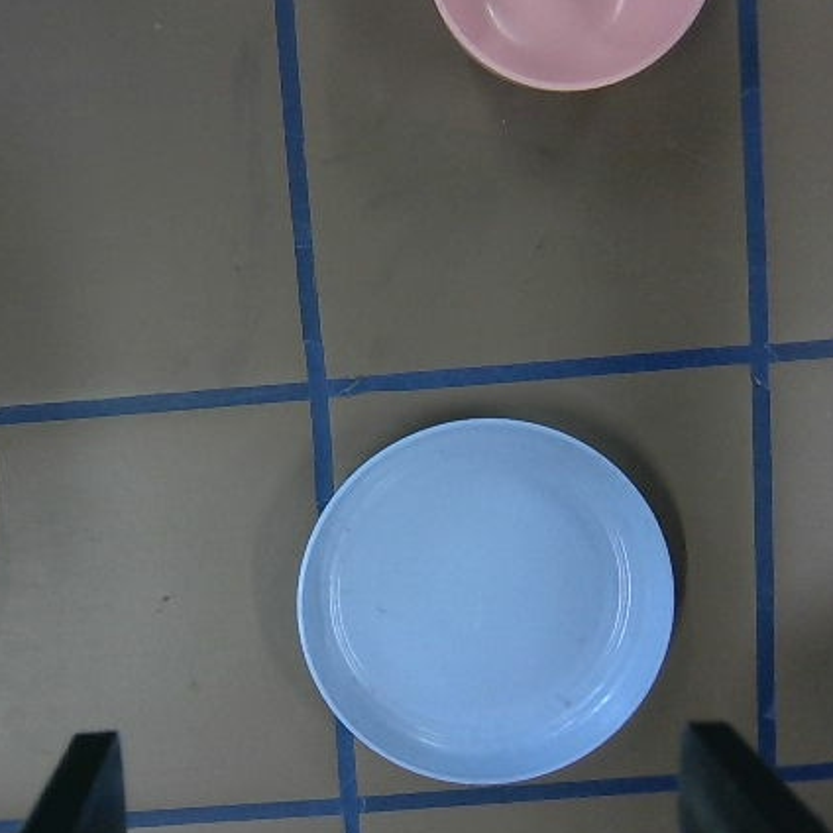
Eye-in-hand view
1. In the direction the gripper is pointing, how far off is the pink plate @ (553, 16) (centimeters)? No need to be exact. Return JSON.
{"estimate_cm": 33}
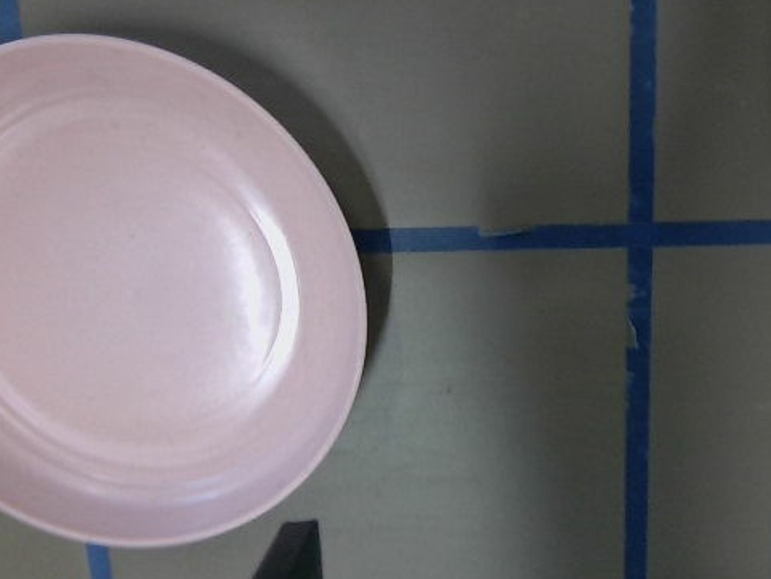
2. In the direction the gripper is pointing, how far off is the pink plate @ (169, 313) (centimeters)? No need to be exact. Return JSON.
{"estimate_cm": 14}
